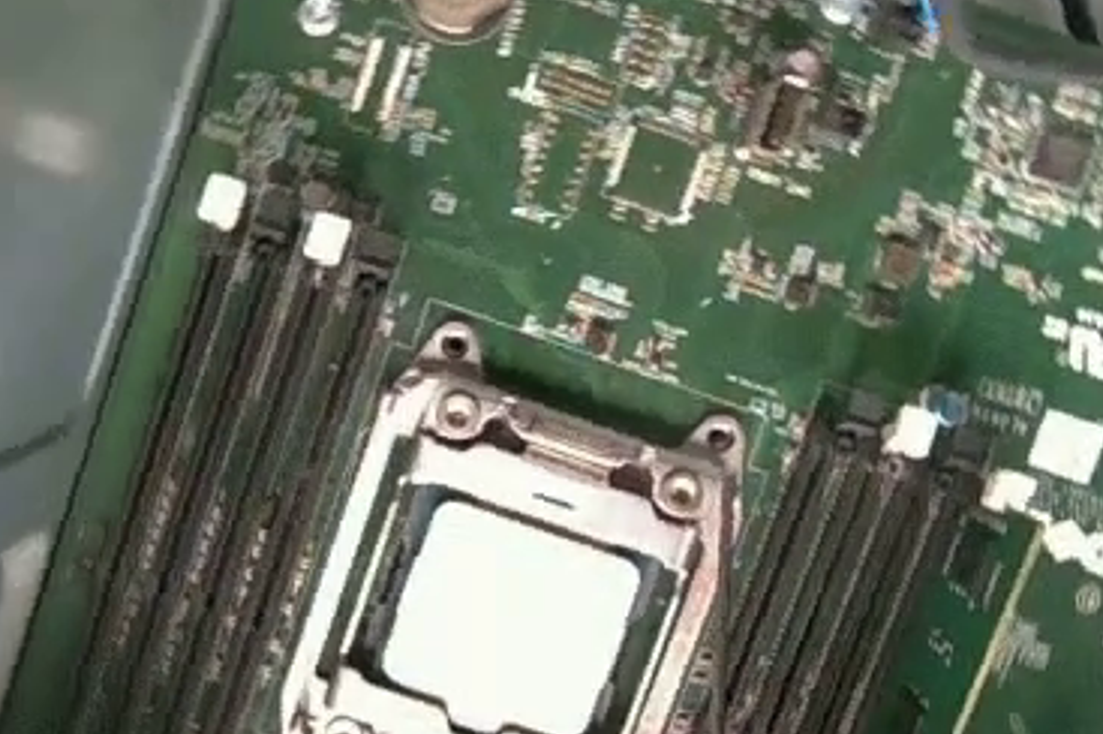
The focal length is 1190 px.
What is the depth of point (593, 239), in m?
0.238
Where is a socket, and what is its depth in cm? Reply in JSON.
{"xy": [524, 615], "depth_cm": 23.6}
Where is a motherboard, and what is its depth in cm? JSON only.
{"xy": [692, 175], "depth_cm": 23.6}
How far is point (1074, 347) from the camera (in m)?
0.238
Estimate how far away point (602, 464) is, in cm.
23.5
